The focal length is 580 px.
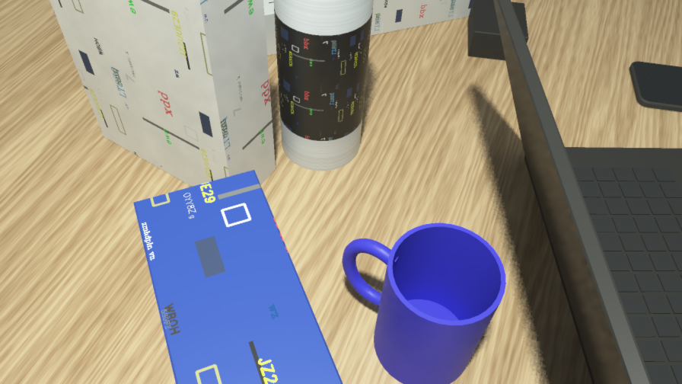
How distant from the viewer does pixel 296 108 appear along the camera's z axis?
0.484 meters

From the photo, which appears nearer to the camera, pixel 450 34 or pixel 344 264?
pixel 344 264

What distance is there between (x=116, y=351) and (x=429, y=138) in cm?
33.7

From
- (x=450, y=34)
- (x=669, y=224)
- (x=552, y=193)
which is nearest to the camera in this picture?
(x=552, y=193)

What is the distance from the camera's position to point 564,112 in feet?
1.973

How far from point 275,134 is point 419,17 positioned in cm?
24.1

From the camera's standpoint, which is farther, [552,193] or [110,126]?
[110,126]

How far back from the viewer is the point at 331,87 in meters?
0.459

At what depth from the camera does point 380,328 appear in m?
0.398

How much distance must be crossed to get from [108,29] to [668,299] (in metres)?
0.472

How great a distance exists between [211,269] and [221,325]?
2.6 cm

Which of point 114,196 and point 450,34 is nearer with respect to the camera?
point 114,196

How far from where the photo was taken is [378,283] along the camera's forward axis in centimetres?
46.4

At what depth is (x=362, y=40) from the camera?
443 mm

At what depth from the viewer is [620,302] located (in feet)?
0.800

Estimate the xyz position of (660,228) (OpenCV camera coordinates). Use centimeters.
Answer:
(27.3, 3.2, 49.4)

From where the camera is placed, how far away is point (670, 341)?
42.8cm

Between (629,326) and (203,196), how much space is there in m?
0.190

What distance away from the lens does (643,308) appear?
0.445 meters

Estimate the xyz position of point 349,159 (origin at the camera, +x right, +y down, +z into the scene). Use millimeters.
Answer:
(8, -30, 542)

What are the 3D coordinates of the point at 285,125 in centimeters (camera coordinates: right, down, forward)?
(-4.9, -5.9, 51.4)

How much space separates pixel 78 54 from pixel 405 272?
31.7 cm

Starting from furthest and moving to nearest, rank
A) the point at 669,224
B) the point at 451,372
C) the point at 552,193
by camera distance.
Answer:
the point at 669,224 → the point at 451,372 → the point at 552,193
